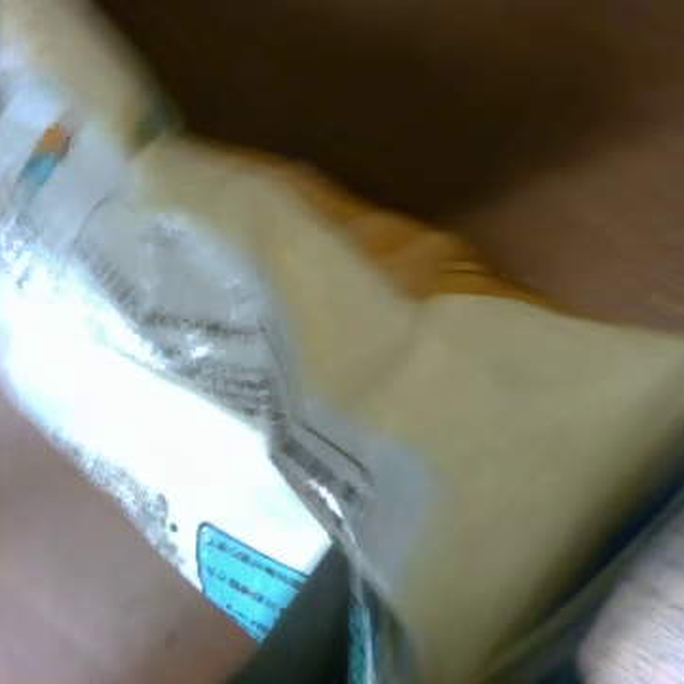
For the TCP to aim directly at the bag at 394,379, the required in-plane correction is 0.001 m to the left and 0.022 m up.
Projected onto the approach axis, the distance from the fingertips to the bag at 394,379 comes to 0.020 m.
